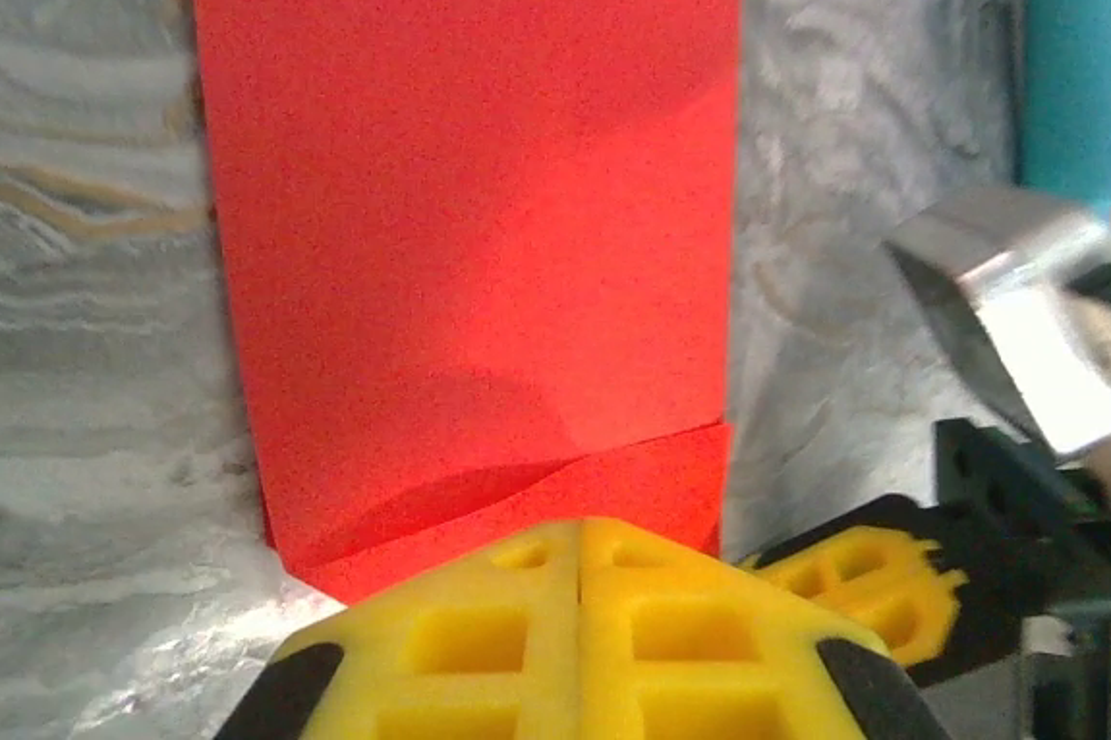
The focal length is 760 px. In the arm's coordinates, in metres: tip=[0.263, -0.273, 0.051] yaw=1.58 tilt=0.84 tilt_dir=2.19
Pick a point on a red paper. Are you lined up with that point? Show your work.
Red paper: at (476, 180)
Spot straight below the gripper: (419, 498)
Gap right in the image ≈ 0.010 m
Gap up in the image ≈ 0.051 m
Image right, in the arm's axes = (cos(yaw), sin(yaw)) = (cos(1.58), sin(1.58)) = (-0.009, 1.000)
Image up, in the arm's axes = (-sin(yaw), cos(yaw)) = (-1.000, -0.009)
Move = gap right * image right + gap up * image up = 0.010 * (-0.009, 1.000) + 0.051 * (-1.000, -0.009) = (-0.051, 0.010) m
New position = tip + move = (0.263, -0.273) + (-0.051, 0.010) = (0.212, -0.263) m
Distance to move = sqrt((-0.051)^2 + 0.010^2) = 0.052 m
Lined up (within 0.02 m)? 0.052 >= 0.02, so no
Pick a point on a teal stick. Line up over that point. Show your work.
Teal stick: at (1077, 6)
Spot straight below the gripper: (419, 498)
Gap right in the image ≈ 0.239 m
Gap up in the image ≈ 0.126 m
Image right, in the arm's axes = (cos(yaw), sin(yaw)) = (cos(1.58), sin(1.58)) = (-0.009, 1.000)
Image up, in the arm's axes = (-sin(yaw), cos(yaw)) = (-1.000, -0.009)
Move = gap right * image right + gap up * image up = 0.239 * (-0.009, 1.000) + 0.126 * (-1.000, -0.009) = (-0.128, 0.238) m
New position = tip + move = (0.263, -0.273) + (-0.128, 0.238) = (0.135, -0.035) m
Distance to move = sqrt((-0.128)^2 + 0.238^2) = 0.270 m
Already lined up (within 0.02 m)? 0.270 >= 0.02, so no
